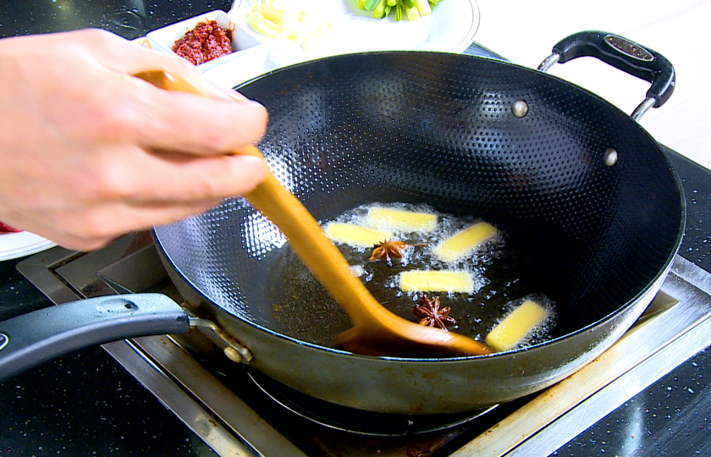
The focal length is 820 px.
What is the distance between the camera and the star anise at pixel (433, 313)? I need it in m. 0.521 meters
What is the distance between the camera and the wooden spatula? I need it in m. 0.449 meters
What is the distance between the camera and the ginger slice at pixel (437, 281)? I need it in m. 0.551 meters
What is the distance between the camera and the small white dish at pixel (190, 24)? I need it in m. 0.732 meters
